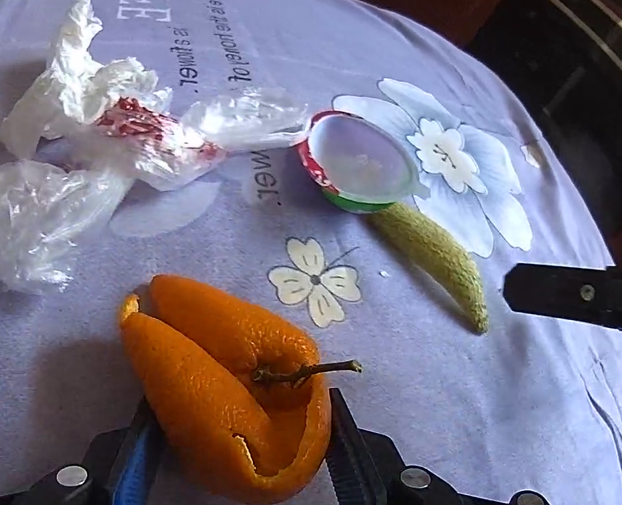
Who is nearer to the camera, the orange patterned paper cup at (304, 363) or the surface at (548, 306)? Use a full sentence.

I can't tell, because I don't see any orange patterned paper cup.

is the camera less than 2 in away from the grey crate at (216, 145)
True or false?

I can't spot any grey crate.

